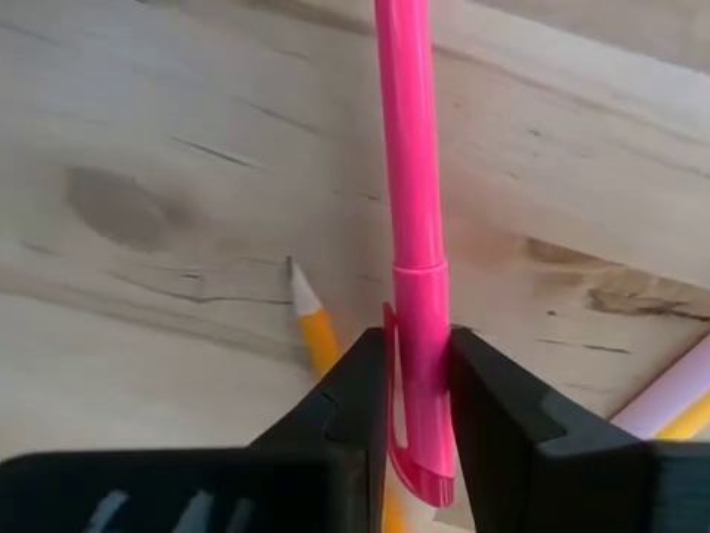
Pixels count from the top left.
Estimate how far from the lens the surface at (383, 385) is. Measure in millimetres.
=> 81
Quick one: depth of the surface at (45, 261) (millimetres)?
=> 127
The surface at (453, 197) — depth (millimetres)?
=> 111
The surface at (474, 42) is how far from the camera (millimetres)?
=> 102
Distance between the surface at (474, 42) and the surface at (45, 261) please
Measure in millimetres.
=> 118
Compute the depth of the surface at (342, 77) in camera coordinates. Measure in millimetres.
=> 106
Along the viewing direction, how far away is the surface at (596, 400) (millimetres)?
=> 122
